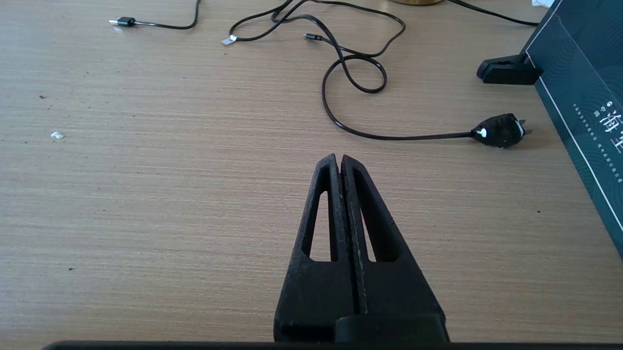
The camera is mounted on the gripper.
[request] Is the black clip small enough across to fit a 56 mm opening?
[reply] yes
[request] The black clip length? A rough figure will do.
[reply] 76 mm
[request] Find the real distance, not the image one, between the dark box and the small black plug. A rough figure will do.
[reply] 92 mm
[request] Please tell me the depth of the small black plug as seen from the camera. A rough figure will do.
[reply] 335 mm
